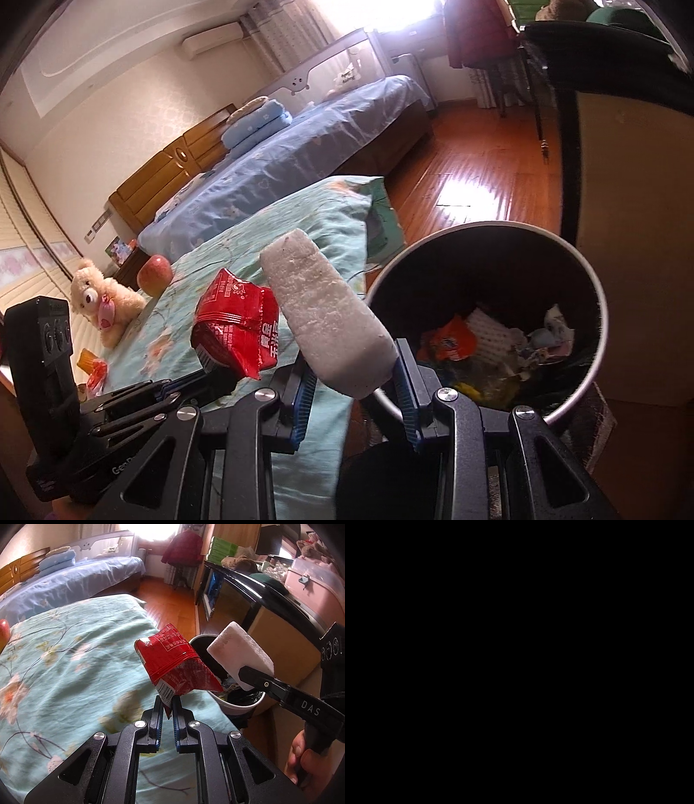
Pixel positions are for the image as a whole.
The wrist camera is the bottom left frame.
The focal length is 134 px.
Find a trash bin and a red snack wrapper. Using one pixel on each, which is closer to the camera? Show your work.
Trash bin: at (237, 707), depth: about 18.7 cm
Red snack wrapper: at (174, 660), depth: about 10.3 cm
Comparison: 10.3 < 18.7
Answer: red snack wrapper
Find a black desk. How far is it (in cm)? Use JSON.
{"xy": [258, 586], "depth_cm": 23.3}
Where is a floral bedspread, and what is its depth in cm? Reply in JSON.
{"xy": [64, 664], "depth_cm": 16.8}
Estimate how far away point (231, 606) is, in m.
0.424
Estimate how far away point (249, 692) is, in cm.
26.8
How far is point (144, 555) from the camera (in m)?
1.704
